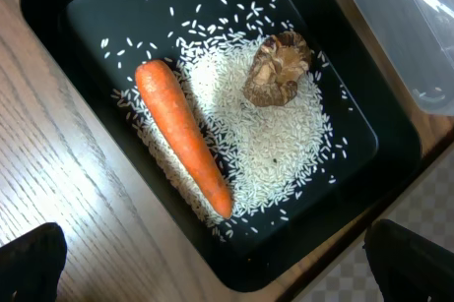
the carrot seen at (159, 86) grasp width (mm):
23
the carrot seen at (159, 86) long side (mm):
133
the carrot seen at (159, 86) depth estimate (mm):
227
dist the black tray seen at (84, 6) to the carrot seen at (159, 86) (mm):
91
